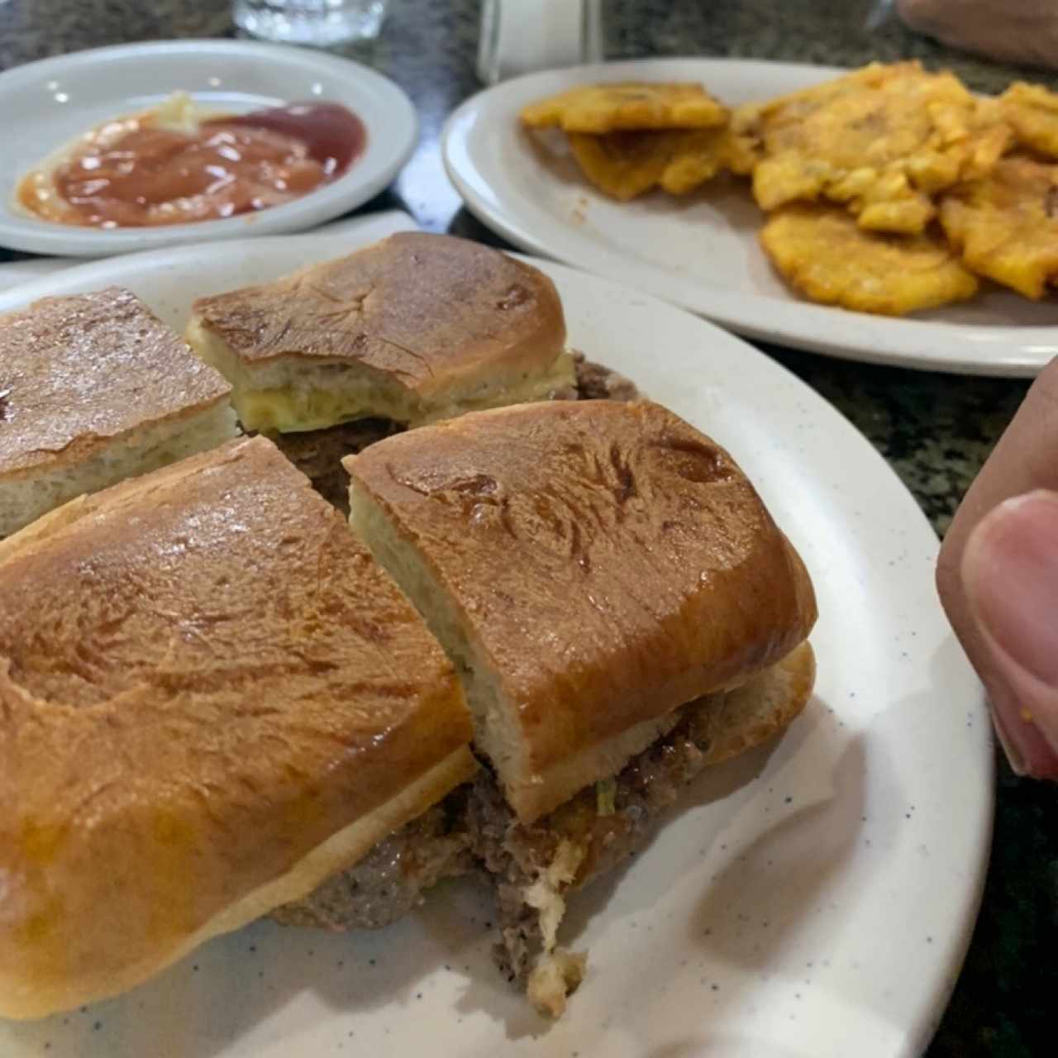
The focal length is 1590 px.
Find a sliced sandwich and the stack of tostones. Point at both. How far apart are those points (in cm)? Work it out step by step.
Sliced sandwich: at (588, 628), depth ≈ 27.4 cm
Stack of tostones: at (638, 135), depth ≈ 51.4 cm
Gap across the image ≈ 14.7 cm
Depth gap = 51.4 − 27.4 = 24.0 cm
Total distance = √(gap across the image² + depth gap²) = √(14.7² + 24.0²) = 28.1 cm
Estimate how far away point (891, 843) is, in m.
0.277
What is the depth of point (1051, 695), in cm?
23.5
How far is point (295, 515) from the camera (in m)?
0.283
